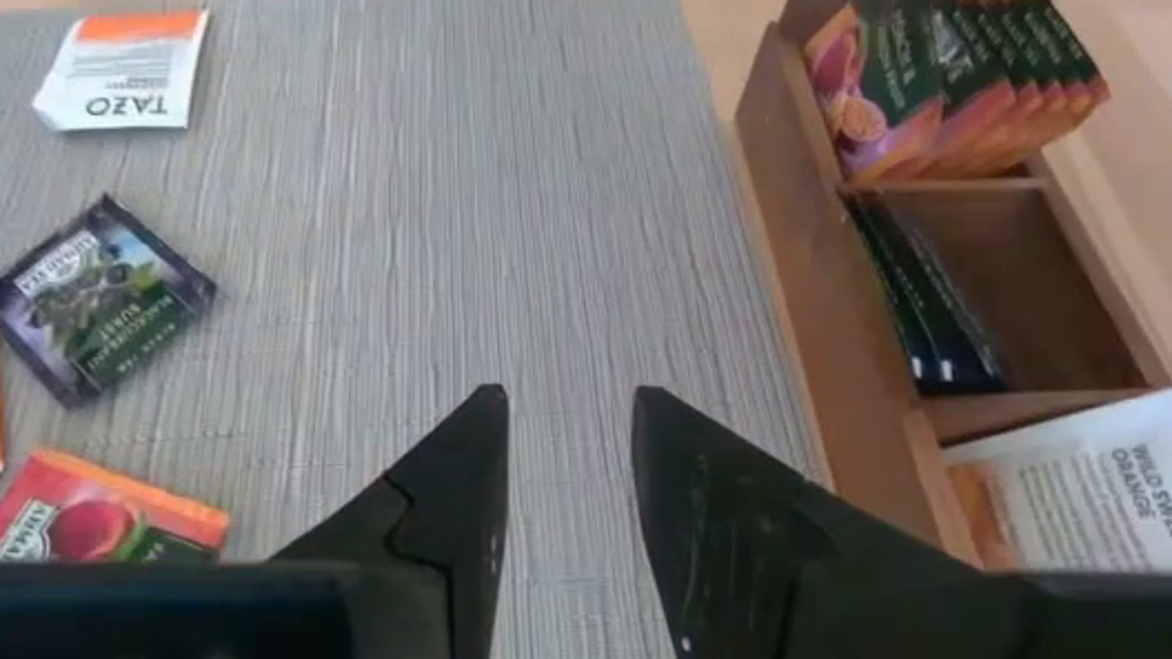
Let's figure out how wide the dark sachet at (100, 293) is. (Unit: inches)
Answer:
2.4 in.
